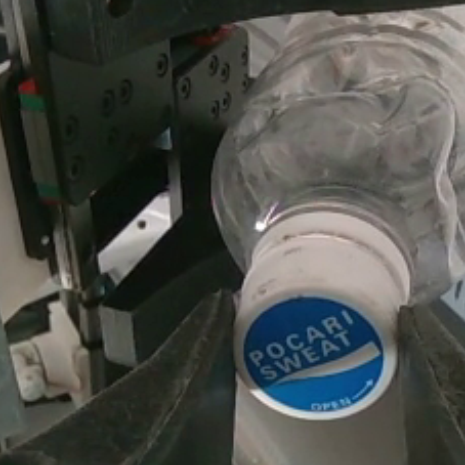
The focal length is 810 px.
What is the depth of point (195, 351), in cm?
11.2
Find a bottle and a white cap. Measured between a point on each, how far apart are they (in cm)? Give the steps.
Bottle: pixel (355, 160), depth ≈ 16.9 cm
White cap: pixel (328, 283), depth ≈ 13.3 cm
Offset across the image ≈ 2.3 cm
Depth offset = 16.9 - 13.3 = 3.6 cm
Distance = sqrt(offset across the image^2 + depth offset^2) = sqrt(2.3^2 + 3.6^2) = 4.3 cm
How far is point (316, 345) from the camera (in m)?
0.136
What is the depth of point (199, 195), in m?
0.239
